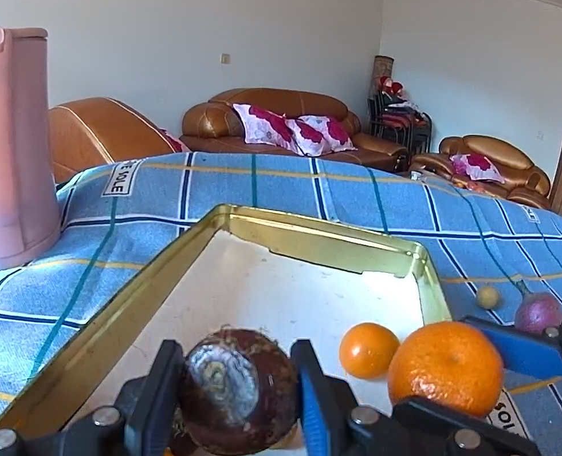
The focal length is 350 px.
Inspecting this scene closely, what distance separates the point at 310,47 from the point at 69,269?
142.63 inches

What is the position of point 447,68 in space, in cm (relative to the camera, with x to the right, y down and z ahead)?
(208.0, -196.6, 363.7)

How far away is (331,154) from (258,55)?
1122 mm

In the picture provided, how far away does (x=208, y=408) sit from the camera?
89mm

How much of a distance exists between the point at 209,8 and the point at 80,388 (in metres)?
2.925

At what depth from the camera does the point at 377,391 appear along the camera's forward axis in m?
0.190

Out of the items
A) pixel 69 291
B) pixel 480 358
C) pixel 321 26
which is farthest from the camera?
pixel 321 26

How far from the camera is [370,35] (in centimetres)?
393.0

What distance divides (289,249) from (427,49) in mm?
4516

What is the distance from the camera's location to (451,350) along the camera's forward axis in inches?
4.34

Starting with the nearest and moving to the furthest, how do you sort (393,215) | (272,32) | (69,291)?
(69,291) → (393,215) → (272,32)

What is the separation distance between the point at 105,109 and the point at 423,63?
3.986m

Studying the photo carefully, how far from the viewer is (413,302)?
0.913ft

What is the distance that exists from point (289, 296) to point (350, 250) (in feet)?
0.250

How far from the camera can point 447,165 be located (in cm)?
314.3

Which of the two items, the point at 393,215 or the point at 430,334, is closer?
the point at 430,334

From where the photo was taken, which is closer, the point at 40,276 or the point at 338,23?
the point at 40,276

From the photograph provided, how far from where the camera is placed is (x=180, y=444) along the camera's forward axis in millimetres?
130

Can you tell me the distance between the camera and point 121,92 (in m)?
2.143

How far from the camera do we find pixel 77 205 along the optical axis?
13.81 inches

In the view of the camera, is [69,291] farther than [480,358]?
Yes

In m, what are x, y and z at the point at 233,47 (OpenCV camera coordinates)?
(-0.354, -1.539, 2.666)

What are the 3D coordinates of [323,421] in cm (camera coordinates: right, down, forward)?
(1.1, 4.5, 7.4)
